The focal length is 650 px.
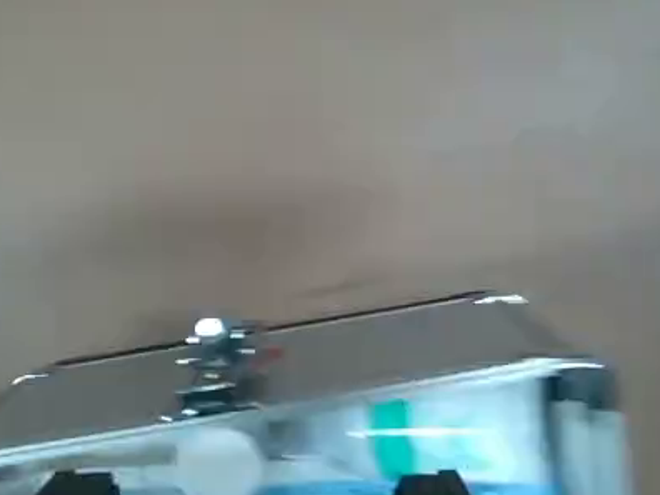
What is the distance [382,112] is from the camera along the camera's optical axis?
0.292m

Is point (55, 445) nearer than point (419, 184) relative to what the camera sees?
Yes

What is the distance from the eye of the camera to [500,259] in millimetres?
298

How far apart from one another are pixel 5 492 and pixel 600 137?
0.279 m

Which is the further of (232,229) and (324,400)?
(232,229)

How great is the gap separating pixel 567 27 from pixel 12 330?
29.3 centimetres

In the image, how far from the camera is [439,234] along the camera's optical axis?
29.7 centimetres

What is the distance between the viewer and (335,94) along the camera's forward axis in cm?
29.2

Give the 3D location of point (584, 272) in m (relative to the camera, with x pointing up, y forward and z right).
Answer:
(-0.012, 0.297, 0.115)

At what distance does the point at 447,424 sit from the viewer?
8.13 inches

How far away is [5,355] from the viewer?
0.310 meters

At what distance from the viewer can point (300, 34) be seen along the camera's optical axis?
0.289 meters

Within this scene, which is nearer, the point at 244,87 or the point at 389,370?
the point at 389,370

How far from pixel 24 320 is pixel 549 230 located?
253 mm

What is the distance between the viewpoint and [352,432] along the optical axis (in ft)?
0.691

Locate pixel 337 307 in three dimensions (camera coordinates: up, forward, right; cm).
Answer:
(-2.8, 30.3, 0.3)

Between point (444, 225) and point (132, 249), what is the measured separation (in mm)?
146

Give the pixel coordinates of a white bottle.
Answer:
(214,464)
